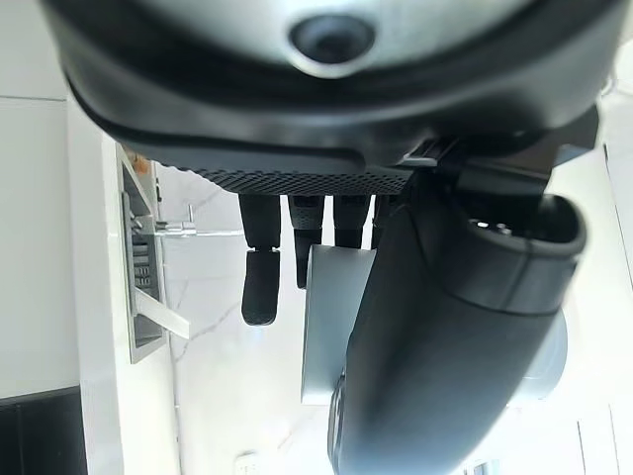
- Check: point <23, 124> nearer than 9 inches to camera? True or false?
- False
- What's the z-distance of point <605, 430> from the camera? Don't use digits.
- Forty-five inches
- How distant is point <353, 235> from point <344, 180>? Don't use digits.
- Two inches
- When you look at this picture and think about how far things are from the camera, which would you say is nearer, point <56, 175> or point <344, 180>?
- Point <344, 180>
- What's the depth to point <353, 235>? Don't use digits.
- Six inches
